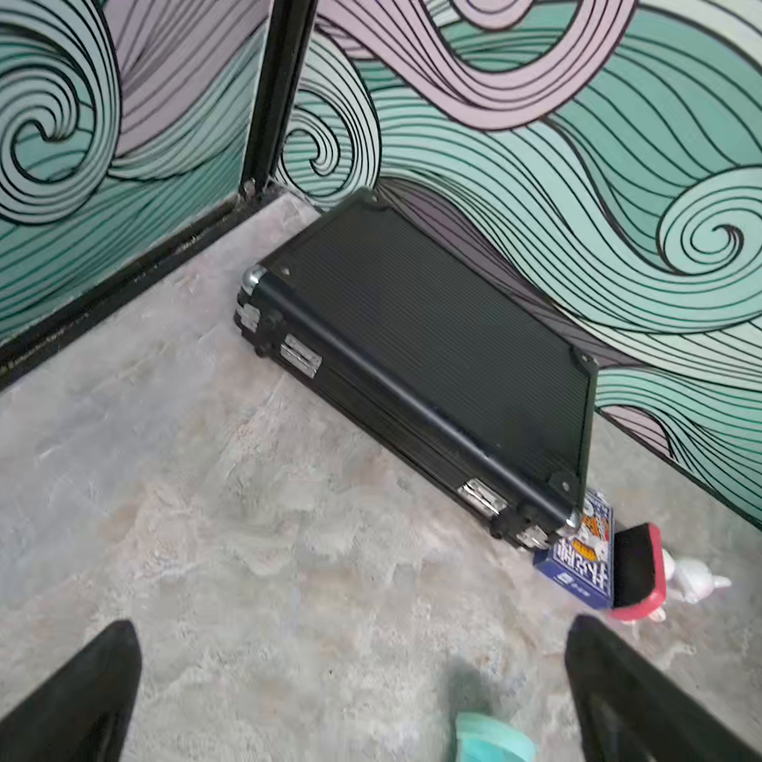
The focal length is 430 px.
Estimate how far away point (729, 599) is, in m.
0.410
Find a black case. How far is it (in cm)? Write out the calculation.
Pixel: (379, 319)
Endpoints: (282, 246), (583, 478)
Span in pixels = sqrt((583 - 282)^2 + (478 - 246)^2) = 380 px
Real span ≈ 28.6 cm
Distance = focal length * real span / span in pixels = 430 * 28.6 / 380 = 32.4 cm
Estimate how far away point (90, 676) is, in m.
0.076
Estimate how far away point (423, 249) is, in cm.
41.2
